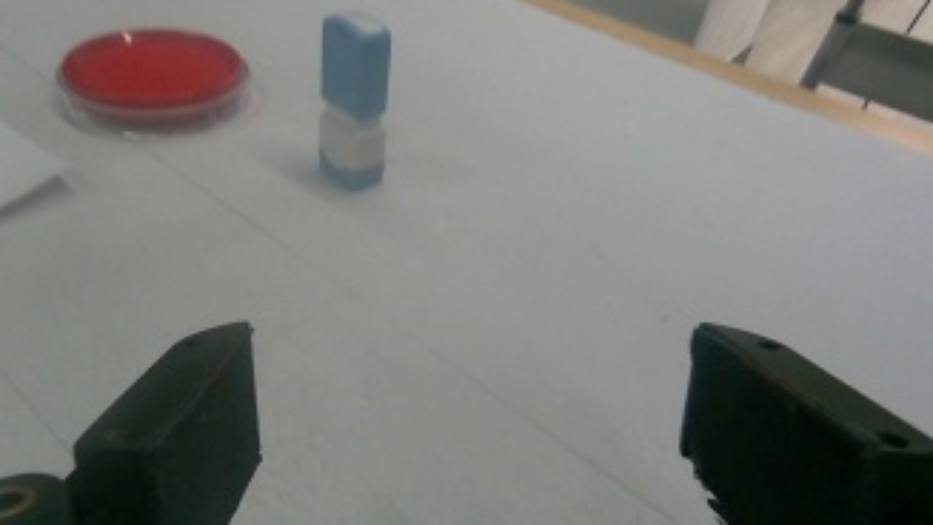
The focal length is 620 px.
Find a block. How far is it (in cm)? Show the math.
Pixel: (352, 101)
Edges: (323, 101), (386, 101)
Size in pixels = 386 - 323 = 63 px
Actual size: about 2.4 cm
Distance = focal length * actual size / size in pixels = 620 * 2.4 / 63 = 23.6 cm
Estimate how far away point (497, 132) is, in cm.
29.4
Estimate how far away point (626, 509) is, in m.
0.160
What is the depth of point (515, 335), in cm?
20.0
